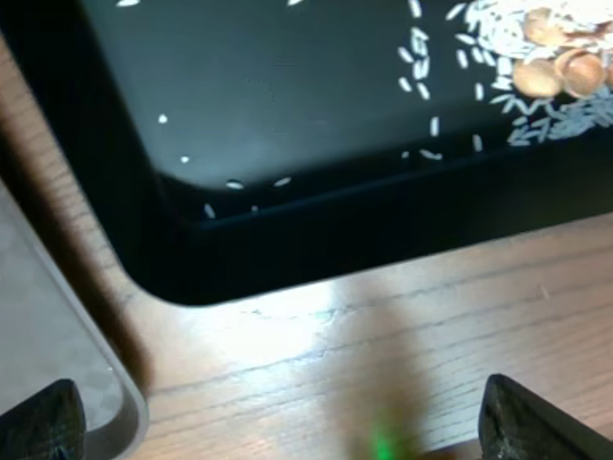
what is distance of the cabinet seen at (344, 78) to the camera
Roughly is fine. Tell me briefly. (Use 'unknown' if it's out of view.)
unknown

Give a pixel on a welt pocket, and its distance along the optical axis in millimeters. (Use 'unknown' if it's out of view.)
unknown

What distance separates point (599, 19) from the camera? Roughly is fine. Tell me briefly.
I'd estimate 172 mm.

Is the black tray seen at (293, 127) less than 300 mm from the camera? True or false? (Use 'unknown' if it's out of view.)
true

